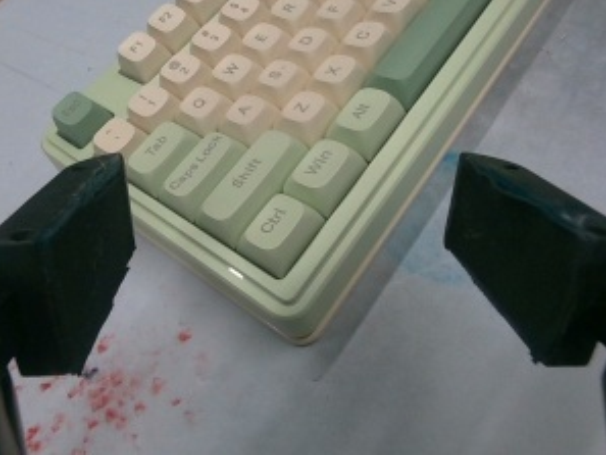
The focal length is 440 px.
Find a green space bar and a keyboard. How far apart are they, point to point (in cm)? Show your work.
Green space bar: pixel (409, 64), depth ~ 14.7 cm
Keyboard: pixel (284, 100), depth ~ 15.7 cm
Offset in the image plane ~ 4.2 cm
Depth offset = 15.7 - 14.7 = 1.0 cm
Distance = sqrt(offset in the image plane**2 + depth offset**2) = sqrt(4.2**2 + 1.0**2) = 4.3 cm
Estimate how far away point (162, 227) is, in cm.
14.9
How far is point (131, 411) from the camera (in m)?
0.143
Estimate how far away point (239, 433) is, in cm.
12.9
